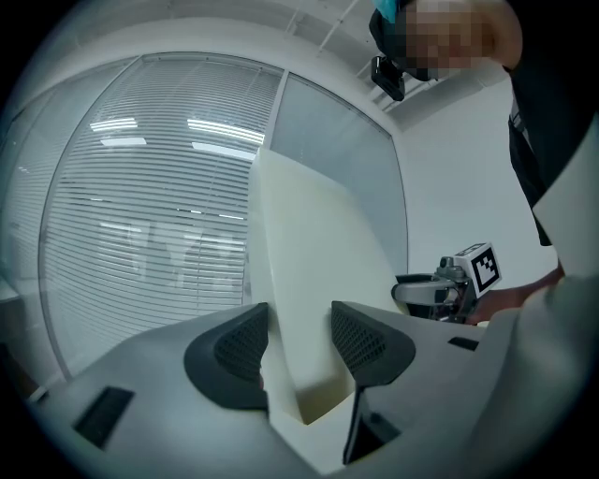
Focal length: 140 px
Q1. What's the depth of the slab at pixel (308, 272) in this frame? Give it in millimetres. Roughly is fine.
A1. 112

Q2. I need to know which is nearer the camera, pixel (282, 302) or pixel (426, 244).
A2. pixel (282, 302)

Q3. How much distance separates the camera from pixel (240, 252)? Give it in millimetres. Roughly is fine.
A3. 465

Q4. What distance separates pixel (386, 133) from the camera? Give it in millimetres. Roughly is fine.
A4. 1104

Q5. how far between the slab at pixel (308, 272) and pixel (240, 252)
Give it in millimetres. Roughly is fine.
A5. 413

Q6. Check: pixel (317, 224) nearer than 200 mm to camera?
A6. yes

